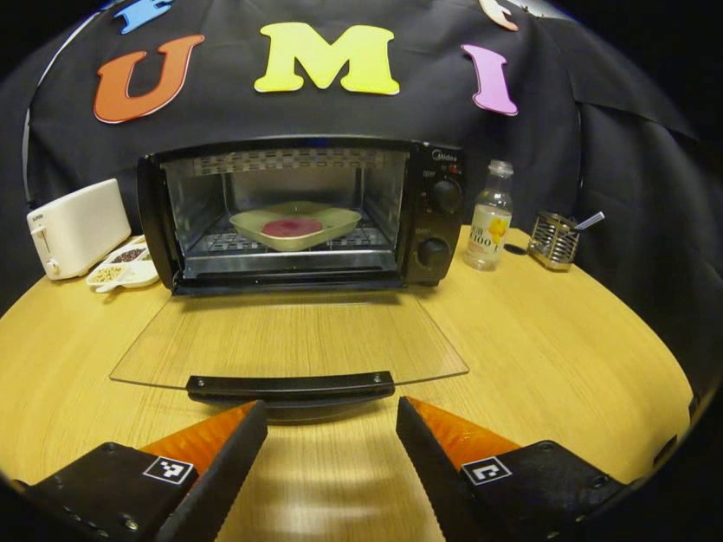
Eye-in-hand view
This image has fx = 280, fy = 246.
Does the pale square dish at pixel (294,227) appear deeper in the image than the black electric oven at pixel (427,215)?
Yes

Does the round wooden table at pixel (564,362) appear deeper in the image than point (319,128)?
No

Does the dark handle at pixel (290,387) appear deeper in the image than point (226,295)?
No

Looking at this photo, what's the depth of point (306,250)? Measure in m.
0.320 m

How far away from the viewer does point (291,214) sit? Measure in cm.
39.0 cm

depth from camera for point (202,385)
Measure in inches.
5.6 in

